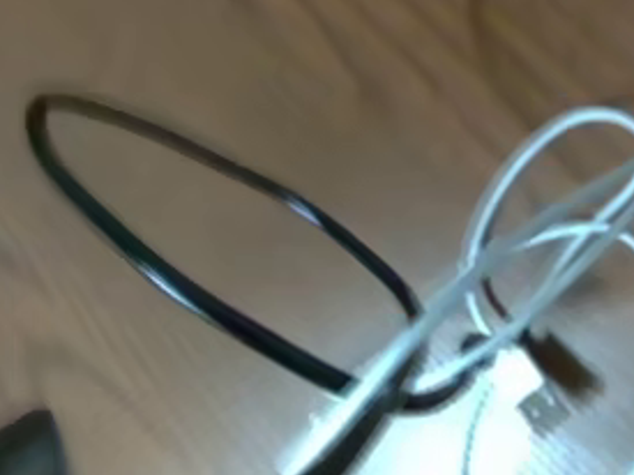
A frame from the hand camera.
Could you figure out which of the surface at <296, 210> and the surface at <72, 49> is farther away?
(A) the surface at <72, 49>
(B) the surface at <296, 210>
=> A
Could you check which is nearer to the camera, the surface at <434, 420> or the surface at <10, 337>?
(A) the surface at <434, 420>
(B) the surface at <10, 337>
=> A
From this vantage point, how far off is the surface at <210, 28>?
(A) 0.329m
(B) 1.313m
(C) 0.657m
(D) 2.623m
=> A
For this image, is the camera closer to the surface at <224, 252> or not, when compared with the surface at <418, 462>?
(A) Yes
(B) No
=> B
